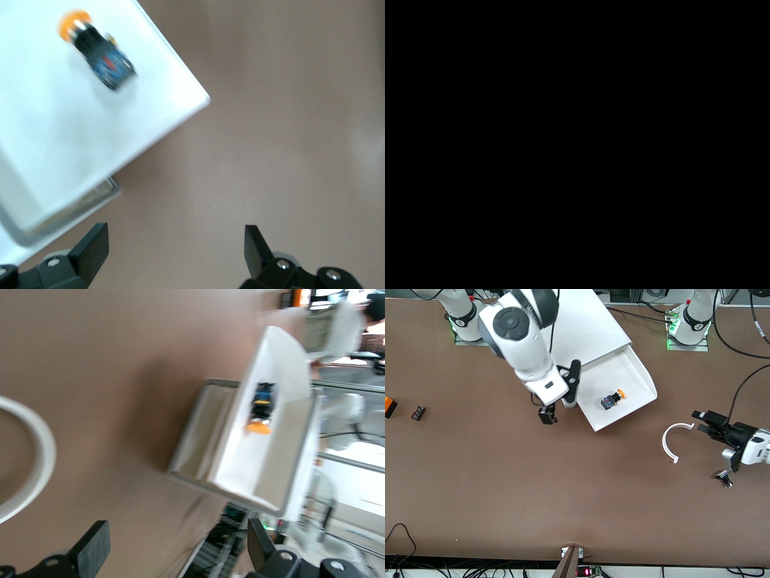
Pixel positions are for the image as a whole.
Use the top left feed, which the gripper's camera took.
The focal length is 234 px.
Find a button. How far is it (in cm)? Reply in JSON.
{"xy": [97, 50], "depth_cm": 23.2}
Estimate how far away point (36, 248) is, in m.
0.254
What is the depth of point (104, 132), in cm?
25.9
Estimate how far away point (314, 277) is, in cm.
10.1
